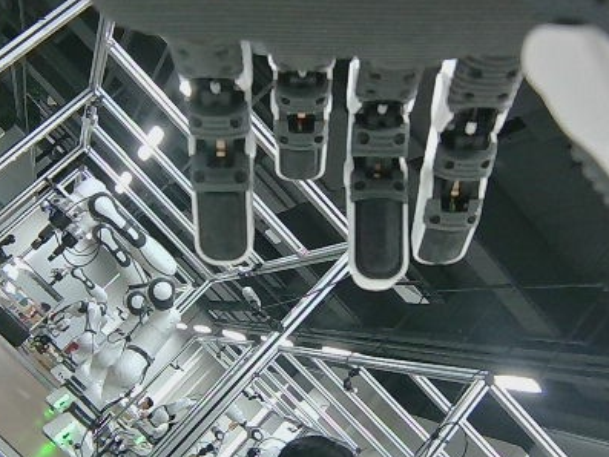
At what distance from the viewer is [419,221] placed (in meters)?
0.220

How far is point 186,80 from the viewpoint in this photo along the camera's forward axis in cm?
19.8

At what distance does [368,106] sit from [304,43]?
3.39 inches

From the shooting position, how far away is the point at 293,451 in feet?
4.724

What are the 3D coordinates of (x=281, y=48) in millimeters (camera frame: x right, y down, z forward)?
(-3, -27, 106)

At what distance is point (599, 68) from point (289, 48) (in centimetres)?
4.3

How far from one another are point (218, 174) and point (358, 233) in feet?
0.163

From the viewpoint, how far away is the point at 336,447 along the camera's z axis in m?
1.447

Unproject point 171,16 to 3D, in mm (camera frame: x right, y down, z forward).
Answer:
(-19, -30, 100)

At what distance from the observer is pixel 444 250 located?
0.723ft

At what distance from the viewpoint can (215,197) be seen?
0.659 feet

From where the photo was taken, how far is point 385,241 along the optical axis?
22.1cm

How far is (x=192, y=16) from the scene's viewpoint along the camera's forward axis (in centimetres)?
9.9

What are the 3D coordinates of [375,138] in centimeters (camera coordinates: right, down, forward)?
(2.0, -2.5, 19.6)

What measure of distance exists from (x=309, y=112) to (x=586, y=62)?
134 mm

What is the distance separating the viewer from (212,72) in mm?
174
